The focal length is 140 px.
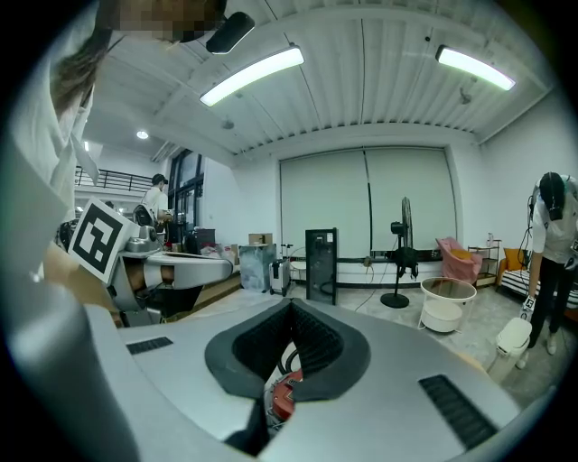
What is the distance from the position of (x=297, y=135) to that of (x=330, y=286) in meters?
2.756

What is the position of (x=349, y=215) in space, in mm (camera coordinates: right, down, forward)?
(1054, -315, 2407)

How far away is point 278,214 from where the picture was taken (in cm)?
278.4

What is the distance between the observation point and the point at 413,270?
1778mm

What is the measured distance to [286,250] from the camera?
8.943 feet

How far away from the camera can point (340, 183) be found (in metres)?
2.425

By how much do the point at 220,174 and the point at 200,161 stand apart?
6.597 feet

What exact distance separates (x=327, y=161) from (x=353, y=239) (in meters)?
1.611

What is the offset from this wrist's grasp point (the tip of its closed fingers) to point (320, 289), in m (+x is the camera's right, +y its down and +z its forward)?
(0.365, 0.687, 1.551)

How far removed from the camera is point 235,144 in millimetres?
2502

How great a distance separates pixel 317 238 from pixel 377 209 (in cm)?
143.5

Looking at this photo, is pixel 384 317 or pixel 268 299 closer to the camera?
pixel 384 317

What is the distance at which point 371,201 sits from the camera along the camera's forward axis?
2241 mm

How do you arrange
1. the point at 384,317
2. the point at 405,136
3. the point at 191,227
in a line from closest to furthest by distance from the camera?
the point at 384,317 < the point at 405,136 < the point at 191,227

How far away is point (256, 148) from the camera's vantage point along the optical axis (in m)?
2.727

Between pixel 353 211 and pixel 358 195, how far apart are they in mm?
317

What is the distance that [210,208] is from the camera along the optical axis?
3.405 meters

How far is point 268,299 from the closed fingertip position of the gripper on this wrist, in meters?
2.170

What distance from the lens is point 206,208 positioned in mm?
3477

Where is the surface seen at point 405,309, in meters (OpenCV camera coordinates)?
(1.477, 1.013, 1.330)

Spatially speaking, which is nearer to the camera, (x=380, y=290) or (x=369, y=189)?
(x=380, y=290)

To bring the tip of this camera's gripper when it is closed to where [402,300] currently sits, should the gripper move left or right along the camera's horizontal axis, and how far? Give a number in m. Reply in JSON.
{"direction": "right", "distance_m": 1.565}

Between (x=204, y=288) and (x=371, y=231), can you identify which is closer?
(x=204, y=288)

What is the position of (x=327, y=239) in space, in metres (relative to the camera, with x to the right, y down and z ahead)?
(0.420, 0.091, 1.600)

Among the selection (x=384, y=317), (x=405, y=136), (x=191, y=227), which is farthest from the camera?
(x=191, y=227)

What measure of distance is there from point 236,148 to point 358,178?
106.20 inches

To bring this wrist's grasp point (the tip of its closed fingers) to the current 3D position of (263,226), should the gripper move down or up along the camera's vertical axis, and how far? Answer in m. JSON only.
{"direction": "up", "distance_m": 0.161}
